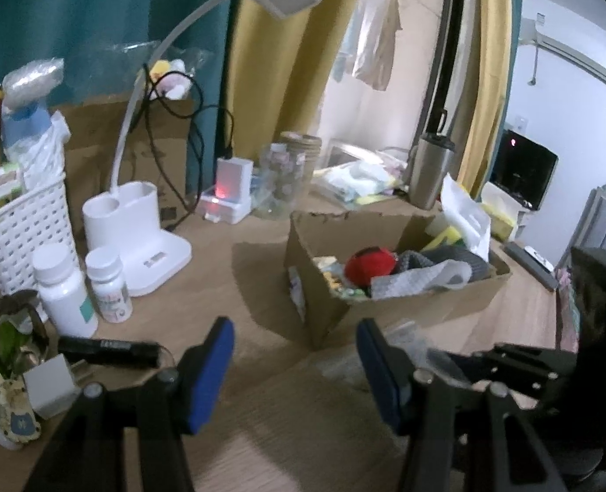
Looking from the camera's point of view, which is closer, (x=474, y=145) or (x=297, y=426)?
(x=297, y=426)

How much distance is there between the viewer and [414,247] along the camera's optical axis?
349 millimetres

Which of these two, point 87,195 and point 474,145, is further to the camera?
point 474,145

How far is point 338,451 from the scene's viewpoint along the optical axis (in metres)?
0.139

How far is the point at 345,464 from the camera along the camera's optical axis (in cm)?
13.1

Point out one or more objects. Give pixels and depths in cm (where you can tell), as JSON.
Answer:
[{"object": "steel tumbler", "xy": [428, 175], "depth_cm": 52.4}, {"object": "box", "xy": [383, 311], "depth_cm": 19.3}, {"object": "white plug", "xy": [49, 386]}, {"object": "white basket", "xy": [14, 236]}, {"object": "red soft ball", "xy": [371, 265], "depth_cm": 23.1}, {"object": "black pen-like stick", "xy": [109, 351], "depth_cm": 14.3}]

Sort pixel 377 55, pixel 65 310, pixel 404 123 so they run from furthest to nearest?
pixel 404 123 > pixel 377 55 > pixel 65 310

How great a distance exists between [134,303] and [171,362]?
0.245 ft

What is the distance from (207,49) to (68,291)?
1.105 ft

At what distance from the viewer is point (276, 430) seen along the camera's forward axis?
0.477ft

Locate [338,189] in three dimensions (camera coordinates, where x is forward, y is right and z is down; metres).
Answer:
(0.502, 0.069, -0.107)

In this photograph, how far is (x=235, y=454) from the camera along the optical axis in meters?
0.125

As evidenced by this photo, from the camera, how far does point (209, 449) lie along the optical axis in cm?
12.3

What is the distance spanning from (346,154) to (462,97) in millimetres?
1431

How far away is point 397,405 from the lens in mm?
66

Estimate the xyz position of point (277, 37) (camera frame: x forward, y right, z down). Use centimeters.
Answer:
(33.7, -3.7, -34.0)

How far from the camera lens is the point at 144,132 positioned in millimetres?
243

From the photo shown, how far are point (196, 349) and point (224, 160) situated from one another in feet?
0.974
